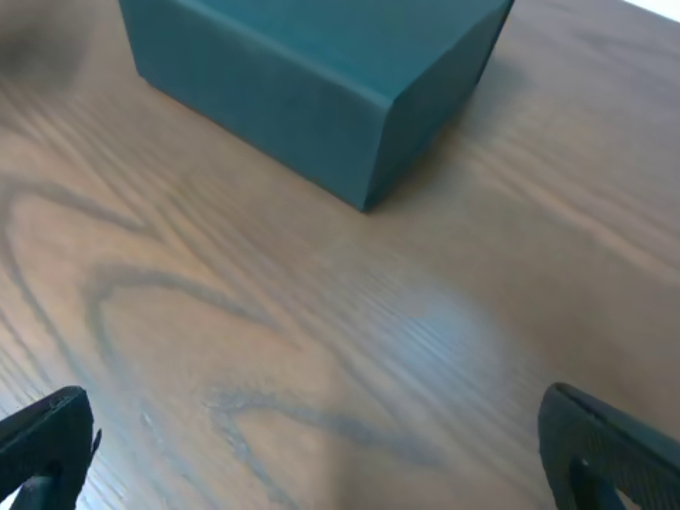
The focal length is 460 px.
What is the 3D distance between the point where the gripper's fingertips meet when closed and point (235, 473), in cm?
13.4

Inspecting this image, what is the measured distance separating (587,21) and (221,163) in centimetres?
40.4

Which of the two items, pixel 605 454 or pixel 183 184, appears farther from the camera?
pixel 183 184

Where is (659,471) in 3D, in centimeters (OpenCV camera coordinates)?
(4.4, 3.0, 6.7)

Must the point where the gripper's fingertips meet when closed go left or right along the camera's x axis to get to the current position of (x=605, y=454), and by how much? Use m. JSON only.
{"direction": "right", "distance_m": 0.050}

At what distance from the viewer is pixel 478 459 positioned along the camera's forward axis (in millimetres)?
224

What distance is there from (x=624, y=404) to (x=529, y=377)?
0.050 metres

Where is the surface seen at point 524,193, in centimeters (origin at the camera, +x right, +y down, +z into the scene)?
(12.7, -4.3, 32.7)

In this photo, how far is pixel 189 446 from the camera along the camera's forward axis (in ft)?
0.682

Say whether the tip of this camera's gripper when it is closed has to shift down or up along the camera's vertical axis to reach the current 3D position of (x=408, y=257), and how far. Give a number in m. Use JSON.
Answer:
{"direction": "up", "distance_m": 0.033}

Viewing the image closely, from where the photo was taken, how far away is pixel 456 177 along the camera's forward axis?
0.326m

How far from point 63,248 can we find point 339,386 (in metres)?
0.175

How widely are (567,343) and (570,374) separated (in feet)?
0.060

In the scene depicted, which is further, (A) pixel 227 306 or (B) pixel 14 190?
(B) pixel 14 190

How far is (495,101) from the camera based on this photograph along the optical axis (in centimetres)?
38.0

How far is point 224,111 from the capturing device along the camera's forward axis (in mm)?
303

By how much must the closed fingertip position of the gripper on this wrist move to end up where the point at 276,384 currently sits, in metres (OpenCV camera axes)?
(-0.025, 0.031, 0.135)

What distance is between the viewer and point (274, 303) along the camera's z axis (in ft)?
0.832

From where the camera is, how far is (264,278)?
0.262 meters

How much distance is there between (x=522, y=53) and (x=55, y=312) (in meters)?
0.427

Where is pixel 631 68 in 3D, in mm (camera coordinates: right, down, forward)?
(265, -170, 433)

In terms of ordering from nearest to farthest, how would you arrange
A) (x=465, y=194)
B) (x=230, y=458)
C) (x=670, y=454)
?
(x=670, y=454)
(x=230, y=458)
(x=465, y=194)

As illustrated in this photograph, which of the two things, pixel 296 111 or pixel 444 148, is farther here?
pixel 444 148

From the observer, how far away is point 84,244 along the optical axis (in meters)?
0.258

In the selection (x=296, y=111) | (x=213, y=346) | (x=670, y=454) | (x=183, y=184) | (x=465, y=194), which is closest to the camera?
(x=670, y=454)

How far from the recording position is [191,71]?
0.965 feet

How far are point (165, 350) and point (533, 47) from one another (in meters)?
0.413
